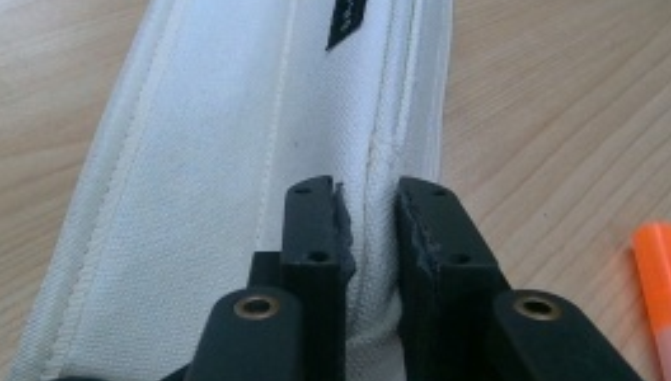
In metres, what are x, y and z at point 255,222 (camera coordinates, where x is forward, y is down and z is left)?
(0.172, 0.010, 0.025)

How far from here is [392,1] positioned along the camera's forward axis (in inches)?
6.41

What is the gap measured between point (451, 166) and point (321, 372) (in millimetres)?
142

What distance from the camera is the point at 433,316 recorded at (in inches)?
3.20

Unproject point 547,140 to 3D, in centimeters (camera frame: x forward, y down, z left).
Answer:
(23.2, -2.0, -8.8)

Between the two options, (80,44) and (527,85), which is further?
(527,85)

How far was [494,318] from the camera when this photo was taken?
0.074 metres

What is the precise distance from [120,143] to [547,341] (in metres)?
0.150

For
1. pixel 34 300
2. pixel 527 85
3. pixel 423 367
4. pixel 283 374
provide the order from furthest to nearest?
pixel 527 85 > pixel 34 300 > pixel 423 367 > pixel 283 374

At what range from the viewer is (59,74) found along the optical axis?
0.202 meters

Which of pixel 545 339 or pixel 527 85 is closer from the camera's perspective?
pixel 545 339

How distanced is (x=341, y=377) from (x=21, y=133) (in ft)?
0.501

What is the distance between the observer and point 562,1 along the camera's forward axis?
0.983 ft

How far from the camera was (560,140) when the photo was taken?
234mm

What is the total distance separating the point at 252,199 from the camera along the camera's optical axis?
0.177m

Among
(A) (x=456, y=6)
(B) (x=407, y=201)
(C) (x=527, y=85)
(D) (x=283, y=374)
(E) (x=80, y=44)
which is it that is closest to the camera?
(D) (x=283, y=374)

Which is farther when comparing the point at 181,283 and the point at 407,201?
the point at 181,283

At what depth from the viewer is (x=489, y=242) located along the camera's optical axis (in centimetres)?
19.4

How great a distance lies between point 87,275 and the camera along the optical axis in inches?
5.74

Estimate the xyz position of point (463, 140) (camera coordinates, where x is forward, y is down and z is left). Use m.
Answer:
(0.222, -0.019, -0.051)

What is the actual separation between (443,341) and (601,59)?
0.239 m

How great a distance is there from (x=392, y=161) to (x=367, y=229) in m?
0.022

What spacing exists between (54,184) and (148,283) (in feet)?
0.173
